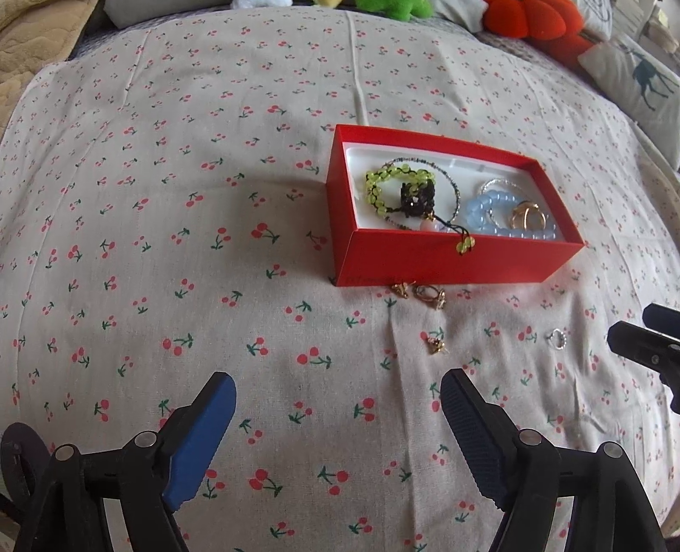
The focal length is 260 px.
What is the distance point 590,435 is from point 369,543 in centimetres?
17.4

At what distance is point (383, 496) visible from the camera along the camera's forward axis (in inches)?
5.42

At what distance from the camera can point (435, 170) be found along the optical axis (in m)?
0.21

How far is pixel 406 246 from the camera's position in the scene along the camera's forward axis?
165 mm

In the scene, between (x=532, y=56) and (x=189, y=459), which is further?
(x=532, y=56)

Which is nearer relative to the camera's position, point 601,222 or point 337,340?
point 337,340

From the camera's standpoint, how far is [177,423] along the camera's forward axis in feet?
0.26

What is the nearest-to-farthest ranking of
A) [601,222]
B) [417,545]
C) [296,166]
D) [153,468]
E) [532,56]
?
[153,468], [417,545], [296,166], [601,222], [532,56]

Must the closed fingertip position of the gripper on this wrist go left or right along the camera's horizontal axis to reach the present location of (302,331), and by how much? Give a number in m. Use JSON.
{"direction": "left", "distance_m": 0.022}

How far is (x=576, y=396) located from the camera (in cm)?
17.5

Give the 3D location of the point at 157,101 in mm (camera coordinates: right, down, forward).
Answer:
(-212, -214, 269)

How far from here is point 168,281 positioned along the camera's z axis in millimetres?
180

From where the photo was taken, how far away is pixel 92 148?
23.7 centimetres

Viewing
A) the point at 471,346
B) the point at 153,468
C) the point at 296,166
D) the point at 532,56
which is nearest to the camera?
the point at 153,468

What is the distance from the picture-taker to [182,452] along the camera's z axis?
2.70 inches

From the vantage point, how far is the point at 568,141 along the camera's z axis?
0.35 metres

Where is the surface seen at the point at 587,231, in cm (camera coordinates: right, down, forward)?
(27.1, -6.0, 26.1)

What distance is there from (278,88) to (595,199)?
406 millimetres

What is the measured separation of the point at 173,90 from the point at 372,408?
1.270 ft

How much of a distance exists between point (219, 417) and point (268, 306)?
0.09 metres

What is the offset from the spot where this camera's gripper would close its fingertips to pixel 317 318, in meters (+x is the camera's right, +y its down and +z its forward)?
(-0.013, -0.016, 0.054)

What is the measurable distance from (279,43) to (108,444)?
45.4 cm

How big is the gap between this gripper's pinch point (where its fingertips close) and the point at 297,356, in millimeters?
50

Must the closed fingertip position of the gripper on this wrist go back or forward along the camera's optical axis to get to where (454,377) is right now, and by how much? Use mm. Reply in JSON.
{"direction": "back", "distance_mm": 29}

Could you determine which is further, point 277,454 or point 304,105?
point 304,105

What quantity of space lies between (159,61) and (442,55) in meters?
0.40

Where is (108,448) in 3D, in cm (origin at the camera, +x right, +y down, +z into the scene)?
(-13.9, 9.7, 13.0)
